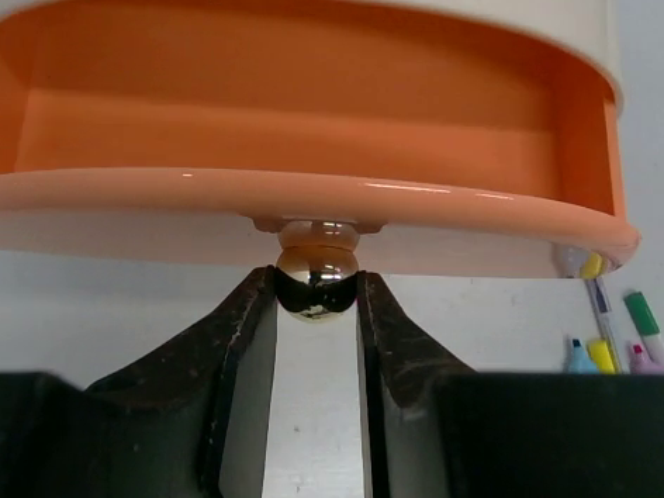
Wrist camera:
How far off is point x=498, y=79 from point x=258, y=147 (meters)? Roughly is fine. 0.09 meters.
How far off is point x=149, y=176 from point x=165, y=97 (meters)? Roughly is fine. 0.08 meters.
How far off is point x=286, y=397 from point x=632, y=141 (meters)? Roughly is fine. 0.32 meters.
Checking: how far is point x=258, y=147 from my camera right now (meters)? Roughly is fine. 0.18 meters.
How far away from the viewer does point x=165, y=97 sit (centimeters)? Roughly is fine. 18 centimeters.
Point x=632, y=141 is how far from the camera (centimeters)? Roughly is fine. 41 centimeters.
